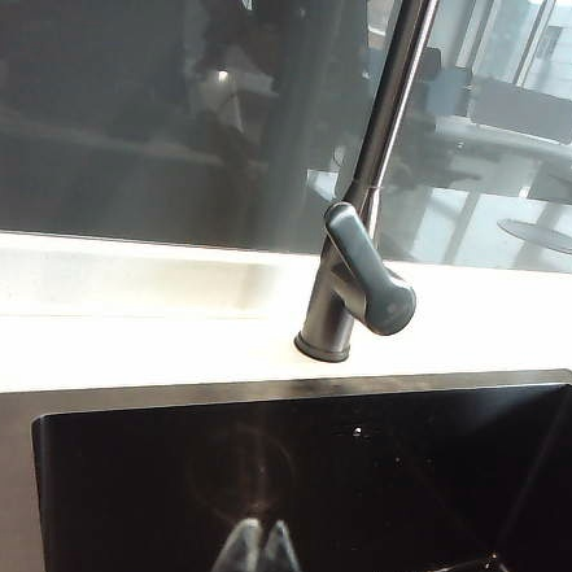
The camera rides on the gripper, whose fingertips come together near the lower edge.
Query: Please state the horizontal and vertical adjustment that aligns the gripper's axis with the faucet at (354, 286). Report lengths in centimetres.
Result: 3.0 to the right and 10.4 down
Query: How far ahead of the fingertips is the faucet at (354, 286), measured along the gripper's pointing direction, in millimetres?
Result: 306
